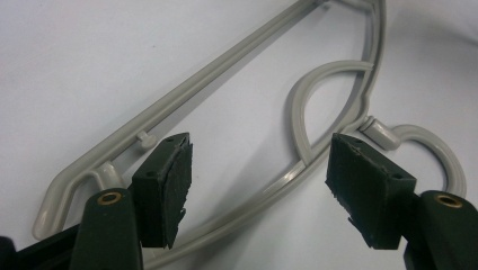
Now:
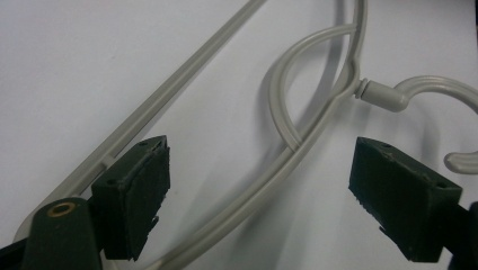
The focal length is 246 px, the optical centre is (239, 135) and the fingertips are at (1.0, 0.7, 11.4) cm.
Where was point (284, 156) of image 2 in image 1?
[299, 167]
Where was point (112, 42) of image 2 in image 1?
[154, 32]
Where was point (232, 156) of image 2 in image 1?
[250, 158]
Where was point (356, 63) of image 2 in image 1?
[367, 100]
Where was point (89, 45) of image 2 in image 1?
[134, 32]
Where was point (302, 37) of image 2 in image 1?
[326, 62]
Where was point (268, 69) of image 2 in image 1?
[294, 84]
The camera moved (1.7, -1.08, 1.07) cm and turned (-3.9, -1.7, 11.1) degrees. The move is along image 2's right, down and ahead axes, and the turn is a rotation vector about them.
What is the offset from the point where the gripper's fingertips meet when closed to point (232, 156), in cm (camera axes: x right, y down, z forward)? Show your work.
In image 1: (250, 158)
Lens distortion: small
Corrected for the turn = (250, 158) rotated by (3.9, 1.7, -11.1) degrees = (260, 138)
Shift in x = 260 - 232 = 28 px
Pixels from centre = 260 - 239 = 21 px
Depth = (focal length × move right - pixels from centre × move ahead) / shift = (246 × 1.7 - 21 × 1.07) / 28 = (418.2 - 22.47) / 28 = 395.73 / 28 = 14.1 cm
Right of the camera = (x - centre x) × depth / focal length = (232 - 239) × 14.1 / 246 = -0.4 cm
Down from the camera = (y - centre y) × depth / focal length = (156 - 135) × 14.1 / 246 = 1.2 cm
Offset = (right, down, depth) - fingertips = (-0.4, 1.2, 14.1) - (1.0, 0.7, 11.4) = (-1.4, 0.5, 2.7) cm
Between the fingers? no
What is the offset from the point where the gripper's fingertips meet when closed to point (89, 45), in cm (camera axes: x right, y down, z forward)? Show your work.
In image 1: (134, 32)
Lens distortion: small
Corrected for the turn = (134, 32) rotated by (3.9, 1.7, -11.1) degrees = (120, 35)
Shift in x = 120 - 89 = 31 px
Pixels from centre = 120 - 239 = -119 px
Depth = (focal length × move right - pixels from centre × move ahead) / shift = (246 × 1.7 - (-119) × 1.07) / 31 = (418.2 - (-127.33)) / 31 = 545.53 / 31 = 17.6 cm
Right of the camera = (x - centre x) × depth / focal length = (89 - 239) × 17.6 / 246 = -10.7 cm
Down from the camera = (y - centre y) × depth / focal length = (45 - 135) × 17.6 / 246 = -6.4 cm
Offset = (right, down, depth) - fingertips = (-10.7, -6.4, 17.6) - (1.0, 0.7, 11.4) = (-11.7, -7.1, 6.2) cm
Between the fingers? no
